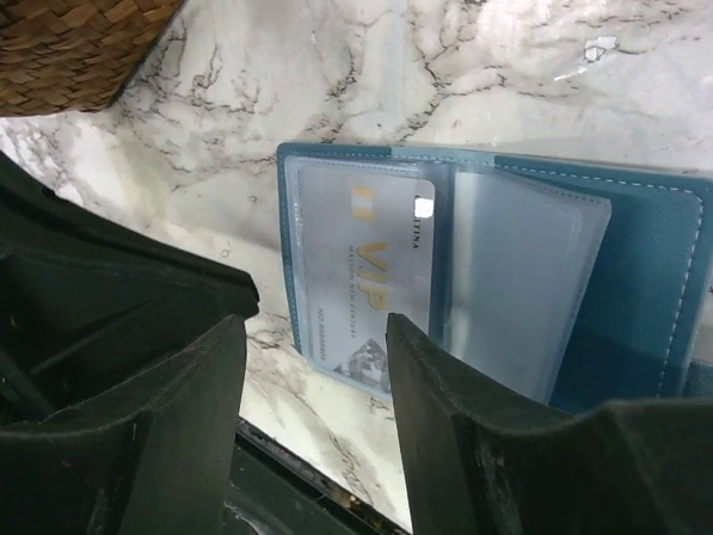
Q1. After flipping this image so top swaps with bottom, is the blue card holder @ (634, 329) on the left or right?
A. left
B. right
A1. B

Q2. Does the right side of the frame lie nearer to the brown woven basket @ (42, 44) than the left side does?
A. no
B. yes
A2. A

